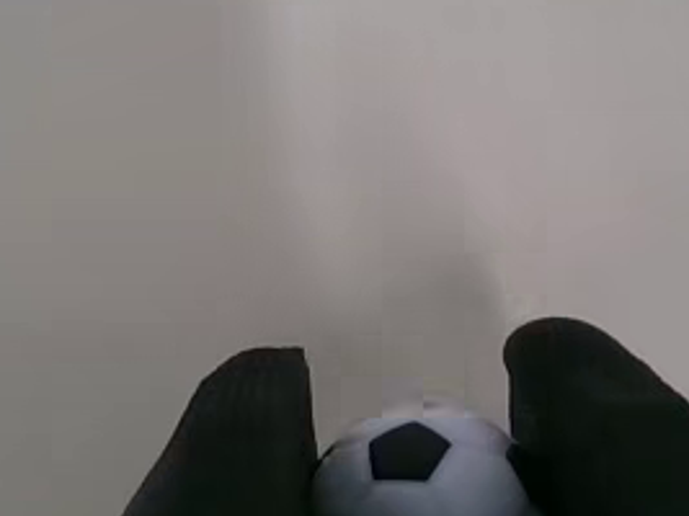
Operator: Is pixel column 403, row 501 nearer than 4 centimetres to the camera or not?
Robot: No
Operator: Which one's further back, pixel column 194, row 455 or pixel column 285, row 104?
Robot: Pixel column 285, row 104
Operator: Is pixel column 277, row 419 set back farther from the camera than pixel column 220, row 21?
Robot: No
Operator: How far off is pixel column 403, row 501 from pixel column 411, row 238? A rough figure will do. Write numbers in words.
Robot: Five centimetres
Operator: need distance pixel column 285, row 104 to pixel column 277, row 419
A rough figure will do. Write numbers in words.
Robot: Seven centimetres
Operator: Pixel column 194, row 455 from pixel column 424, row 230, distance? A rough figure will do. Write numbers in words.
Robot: Six centimetres
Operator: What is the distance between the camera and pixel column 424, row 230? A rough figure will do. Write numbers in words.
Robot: Thirteen centimetres
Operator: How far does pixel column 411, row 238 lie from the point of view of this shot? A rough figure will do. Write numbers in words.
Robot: Thirteen centimetres
